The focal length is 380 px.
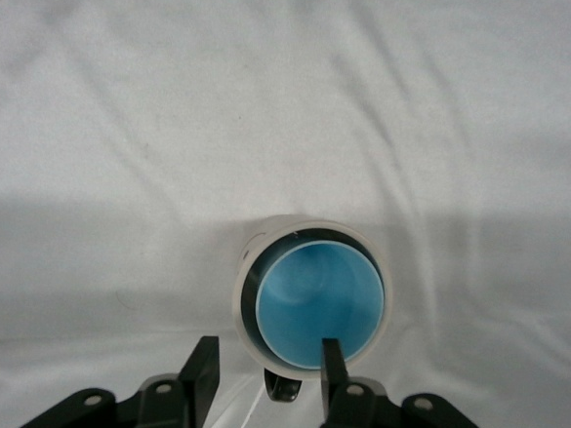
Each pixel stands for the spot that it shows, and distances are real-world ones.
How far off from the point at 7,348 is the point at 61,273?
6.6 cm

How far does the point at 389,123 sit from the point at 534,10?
154 millimetres

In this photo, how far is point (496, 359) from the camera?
33.4cm

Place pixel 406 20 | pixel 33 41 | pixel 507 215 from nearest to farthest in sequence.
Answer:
pixel 33 41
pixel 406 20
pixel 507 215

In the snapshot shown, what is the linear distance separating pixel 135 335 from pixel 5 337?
0.088 m

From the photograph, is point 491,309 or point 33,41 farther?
point 491,309

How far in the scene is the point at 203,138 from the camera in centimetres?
27.8

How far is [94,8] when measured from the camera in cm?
25.9

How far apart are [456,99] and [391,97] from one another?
5.6 cm

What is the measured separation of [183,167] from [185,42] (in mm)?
87

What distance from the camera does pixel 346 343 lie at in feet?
0.730

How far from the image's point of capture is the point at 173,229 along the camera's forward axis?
0.280 m

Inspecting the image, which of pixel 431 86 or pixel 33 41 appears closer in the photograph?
pixel 33 41

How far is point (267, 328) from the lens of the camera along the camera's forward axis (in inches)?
8.31

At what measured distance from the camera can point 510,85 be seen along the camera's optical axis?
0.310 metres

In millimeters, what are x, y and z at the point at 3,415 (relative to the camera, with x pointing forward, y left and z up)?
(274, 205, -147)

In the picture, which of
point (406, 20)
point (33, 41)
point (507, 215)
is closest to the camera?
point (33, 41)

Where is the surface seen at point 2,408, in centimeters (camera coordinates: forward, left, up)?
(27.3, 20.6, -14.1)

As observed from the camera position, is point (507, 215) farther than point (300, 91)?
Yes

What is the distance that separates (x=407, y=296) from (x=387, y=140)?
0.131 m

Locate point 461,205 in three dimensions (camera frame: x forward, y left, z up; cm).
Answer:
(31.4, -14.7, 0.7)

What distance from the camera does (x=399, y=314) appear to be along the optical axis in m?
0.314

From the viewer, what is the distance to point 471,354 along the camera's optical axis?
0.329m
